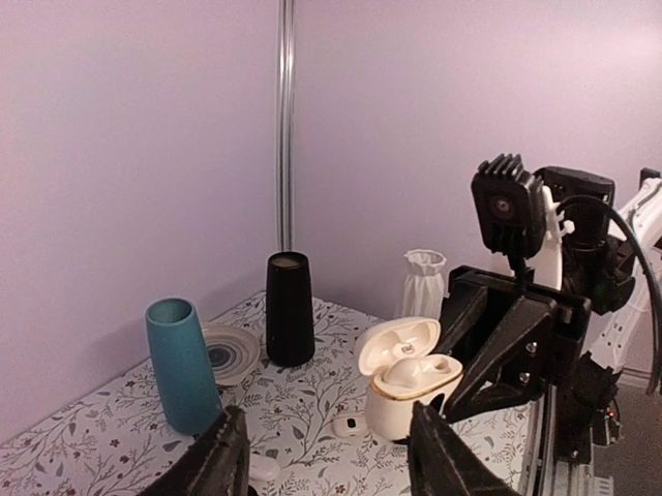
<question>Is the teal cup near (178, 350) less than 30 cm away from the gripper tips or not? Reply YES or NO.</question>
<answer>NO</answer>
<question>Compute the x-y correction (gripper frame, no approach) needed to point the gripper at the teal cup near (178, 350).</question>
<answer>left 19.8 cm, then down 22.1 cm</answer>
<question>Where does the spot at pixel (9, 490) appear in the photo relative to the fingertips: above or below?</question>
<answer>below</answer>
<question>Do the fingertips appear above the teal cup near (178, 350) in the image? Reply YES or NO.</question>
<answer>NO</answer>
